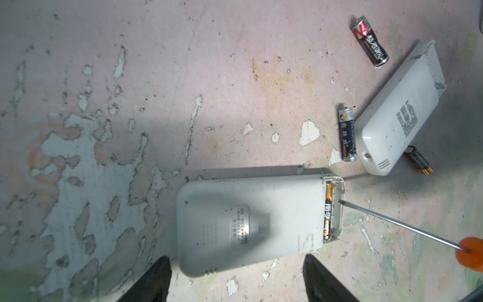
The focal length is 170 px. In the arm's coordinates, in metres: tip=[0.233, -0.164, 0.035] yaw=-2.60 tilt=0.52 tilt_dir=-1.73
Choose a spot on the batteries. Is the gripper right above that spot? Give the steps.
Batteries: pixel (328, 214)
Going straight down, the gripper lands at: (226, 251)
Error right in the picture ≈ 0.086 m
Error up in the picture ≈ 0.010 m
Picture right, in the arm's axes = (cos(yaw), sin(yaw)) = (cos(-2.60), sin(-2.60)) = (-0.857, -0.516)
Picture up, in the arm's axes = (-sin(yaw), cos(yaw)) = (0.516, -0.857)
Move = error right * picture right + error up * picture up = 0.086 * (-0.857, -0.516) + 0.010 * (0.516, -0.857) = (-0.069, -0.053) m
New position = tip + move = (0.233, -0.164) + (-0.069, -0.053) = (0.164, -0.217) m
Distance to move = sqrt((-0.069)^2 + (-0.053)^2) = 0.087 m
Lined up (within 0.02 m)? 0.087 >= 0.02, so no
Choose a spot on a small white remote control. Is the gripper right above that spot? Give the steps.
Small white remote control: pixel (248, 222)
Going straight down, the gripper lands at: (226, 251)
Error right in the picture ≈ 0.015 m
Error up in the picture ≈ 0.015 m
Picture right, in the arm's axes = (cos(yaw), sin(yaw)) = (cos(-2.60), sin(-2.60)) = (-0.857, -0.516)
Picture up, in the arm's axes = (-sin(yaw), cos(yaw)) = (0.516, -0.857)
Move = error right * picture right + error up * picture up = 0.015 * (-0.857, -0.516) + 0.015 * (0.516, -0.857) = (-0.005, -0.021) m
New position = tip + move = (0.233, -0.164) + (-0.005, -0.021) = (0.228, -0.185) m
Distance to move = sqrt((-0.005)^2 + (-0.021)^2) = 0.022 m
Lined up (within 0.02 m)? 0.022 >= 0.02, so no
